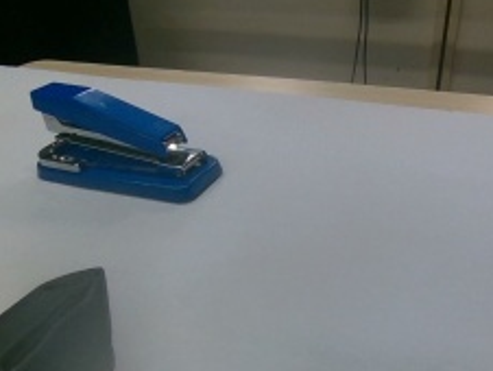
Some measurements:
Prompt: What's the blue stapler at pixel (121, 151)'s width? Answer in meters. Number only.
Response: 0.06

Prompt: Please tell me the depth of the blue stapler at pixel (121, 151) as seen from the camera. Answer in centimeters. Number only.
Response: 31

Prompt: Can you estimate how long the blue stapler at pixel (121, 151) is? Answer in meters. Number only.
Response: 0.12

